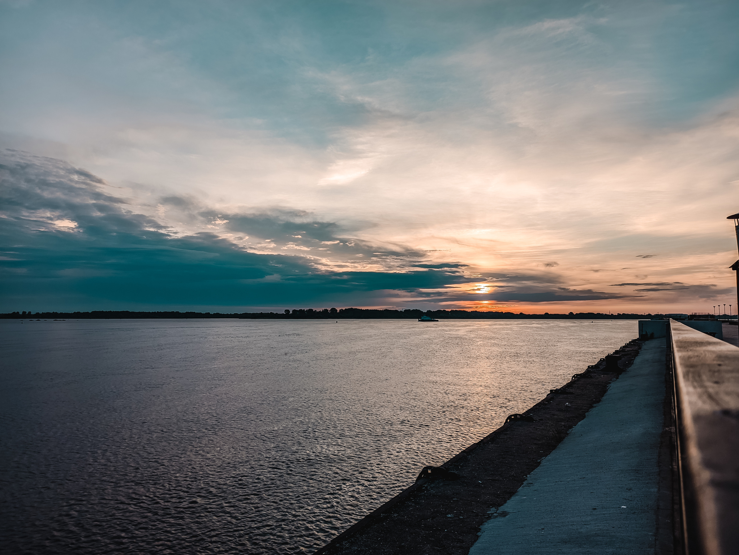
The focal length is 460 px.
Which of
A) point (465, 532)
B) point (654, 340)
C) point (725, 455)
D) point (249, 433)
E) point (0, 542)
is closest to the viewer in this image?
point (725, 455)

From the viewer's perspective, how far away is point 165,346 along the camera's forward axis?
57004 millimetres

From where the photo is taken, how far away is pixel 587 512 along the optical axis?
5740 mm

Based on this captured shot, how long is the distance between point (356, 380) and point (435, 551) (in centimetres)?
2079

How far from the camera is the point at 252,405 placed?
19099mm

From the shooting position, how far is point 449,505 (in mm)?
6914

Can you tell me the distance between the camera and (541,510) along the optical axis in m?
6.25

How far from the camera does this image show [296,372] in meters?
30.2

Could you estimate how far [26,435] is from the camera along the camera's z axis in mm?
14440

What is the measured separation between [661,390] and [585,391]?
4023 millimetres

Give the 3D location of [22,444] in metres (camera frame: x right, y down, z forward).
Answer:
(-10.20, 4.92, 13.48)

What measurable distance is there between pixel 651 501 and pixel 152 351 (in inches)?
1965

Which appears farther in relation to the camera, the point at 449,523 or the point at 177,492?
the point at 177,492

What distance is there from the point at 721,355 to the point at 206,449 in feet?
41.7

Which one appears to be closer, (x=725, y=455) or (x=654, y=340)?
(x=725, y=455)

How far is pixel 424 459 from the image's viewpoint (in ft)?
37.7

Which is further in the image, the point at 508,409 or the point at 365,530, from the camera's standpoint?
the point at 508,409

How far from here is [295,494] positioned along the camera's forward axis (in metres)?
9.42

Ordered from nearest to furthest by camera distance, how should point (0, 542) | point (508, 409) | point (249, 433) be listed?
point (0, 542)
point (249, 433)
point (508, 409)

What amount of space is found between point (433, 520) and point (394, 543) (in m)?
0.83

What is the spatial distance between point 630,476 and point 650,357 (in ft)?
71.3

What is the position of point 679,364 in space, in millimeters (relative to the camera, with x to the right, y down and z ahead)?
(1760, 500, 2608)

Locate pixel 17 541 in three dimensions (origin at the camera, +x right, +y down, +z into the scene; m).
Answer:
(-5.94, 4.46, 7.72)
